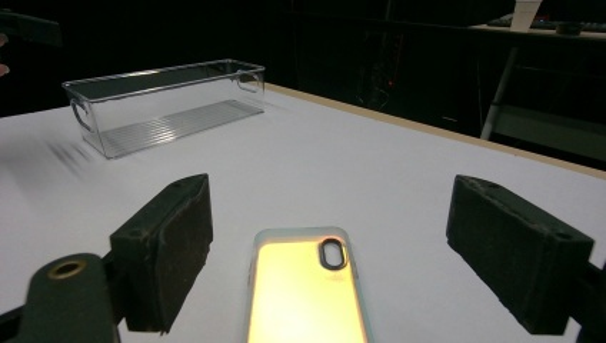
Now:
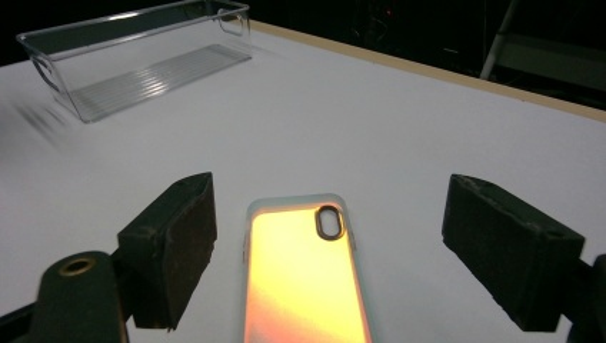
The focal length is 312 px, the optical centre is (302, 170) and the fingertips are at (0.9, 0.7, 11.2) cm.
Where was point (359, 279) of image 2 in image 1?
[361, 305]
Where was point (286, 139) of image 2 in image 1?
[293, 179]
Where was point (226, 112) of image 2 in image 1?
[238, 155]
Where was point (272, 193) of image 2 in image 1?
[278, 226]
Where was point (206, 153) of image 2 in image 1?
[217, 189]
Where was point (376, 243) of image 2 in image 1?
[378, 274]
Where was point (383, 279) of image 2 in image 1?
[385, 308]
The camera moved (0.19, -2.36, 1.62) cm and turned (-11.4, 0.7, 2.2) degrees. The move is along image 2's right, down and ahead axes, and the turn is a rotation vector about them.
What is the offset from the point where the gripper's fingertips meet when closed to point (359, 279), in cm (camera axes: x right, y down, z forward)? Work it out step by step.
In image 1: (361, 305)
Lens distortion: small
With the camera's turn undone = (361, 305) rotated by (11.4, -0.7, -2.2) degrees = (357, 234)
Shift in y = 234 − 279 = -45 px
Pixels from centre = 234 − 170 = 64 px
Depth = (focal length × move down − pixels from centre × move ahead) ÷ shift = (312 × (-2.36) − 64 × 1.62) ÷ (-45) = (-736.32 − 103.68) ÷ (-45) = -840 ÷ (-45) = 18.7 cm
Right of the camera = (x − centre x) × depth ÷ focal length = (359 − 302) × 18.7 ÷ 312 = 3.4 cm
Down from the camera = (y − centre y) × depth ÷ focal length = (279 − 170) × 18.7 ÷ 312 = 6.5 cm
From the fingertips = (right, down, depth) − fingertips = (3.4, 6.5, 18.7) − (0.9, 0.7, 11.2) = (2.5, 5.8, 7.5) cm
Is that point where the fingertips would close? no
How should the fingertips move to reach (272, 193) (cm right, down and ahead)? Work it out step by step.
In image 1: (278, 226)
Lens distortion: small
With the camera's turn undone = (278, 226) rotated by (11.4, -0.7, -2.2) degrees = (276, 164)
Shift in y = 164 − 193 = -29 px
Pixels from centre = 164 − 170 = -6 px
Depth = (focal length × move down − pixels from centre × move ahead) ÷ shift = (312 × (-2.36) − (-6) × 1.62) ÷ (-29) = (-736.32 − (-9.72)) ÷ (-29) = -726.6 ÷ (-29) = 25.1 cm
Right of the camera = (x − centre x) × depth ÷ focal length = (272 − 302) × 25.1 ÷ 312 = -2.4 cm
Down from the camera = (y − centre y) × depth ÷ focal length = (193 − 170) × 25.1 ÷ 312 = 1.9 cm
From the fingertips = (right, down, depth) − fingertips = (-2.4, 1.9, 25.1) − (0.9, 0.7, 11.2) = (-3.3, 1.2, 13.9) cm
Is that point where the fingertips would close? no
